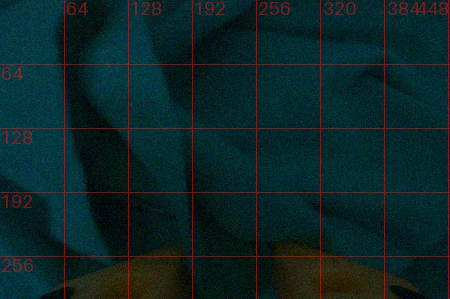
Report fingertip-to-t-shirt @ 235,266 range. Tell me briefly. approx 0.3 cm
